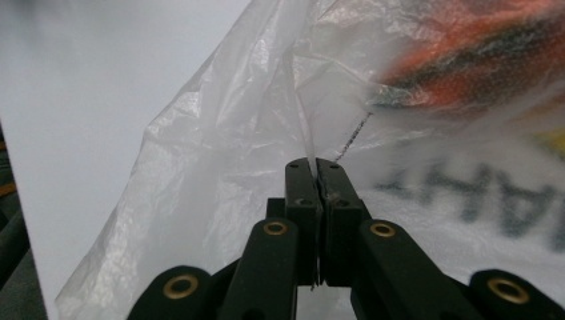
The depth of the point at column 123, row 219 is 0.127 m.
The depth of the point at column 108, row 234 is 0.131 m.
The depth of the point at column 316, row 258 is 0.078 m.
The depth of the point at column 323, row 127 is 0.141 m.
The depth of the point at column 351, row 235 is 0.071 m.
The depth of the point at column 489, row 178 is 0.119 m.
